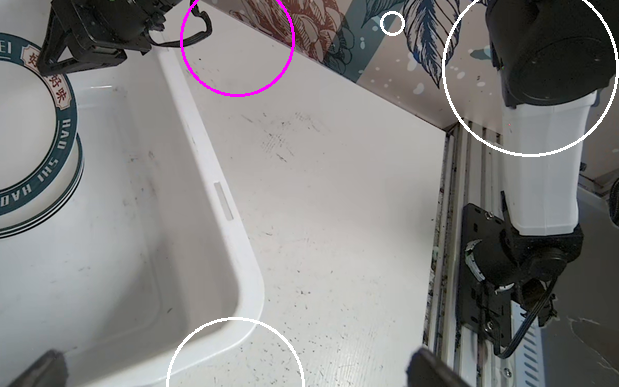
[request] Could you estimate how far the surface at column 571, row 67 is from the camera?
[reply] 27.9 cm
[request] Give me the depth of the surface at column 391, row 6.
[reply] 65.3 cm
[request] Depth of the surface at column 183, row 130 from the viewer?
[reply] 32.9 cm
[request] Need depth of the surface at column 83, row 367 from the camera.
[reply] 31.7 cm
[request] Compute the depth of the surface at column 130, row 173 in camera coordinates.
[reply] 42.9 cm
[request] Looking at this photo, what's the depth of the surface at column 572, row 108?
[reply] 31.9 cm
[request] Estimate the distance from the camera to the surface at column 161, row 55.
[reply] 35.8 cm
